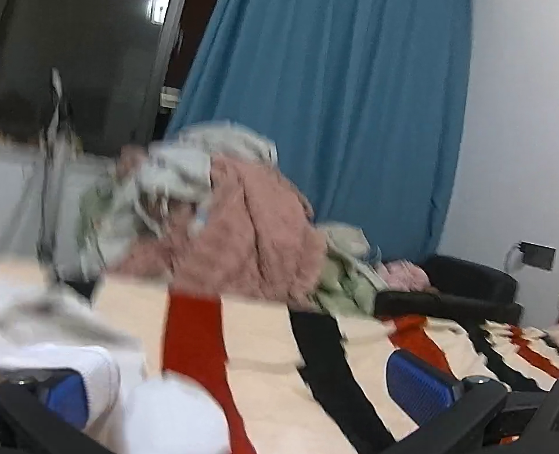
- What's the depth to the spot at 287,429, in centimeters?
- Around 35.9 cm
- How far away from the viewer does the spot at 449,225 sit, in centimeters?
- Around 203.4 cm
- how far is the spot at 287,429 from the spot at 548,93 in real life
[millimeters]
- Around 1718 mm
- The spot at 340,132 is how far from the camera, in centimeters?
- Around 180.4 cm
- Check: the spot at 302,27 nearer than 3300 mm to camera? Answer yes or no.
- Yes
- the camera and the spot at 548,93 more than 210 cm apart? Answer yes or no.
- No
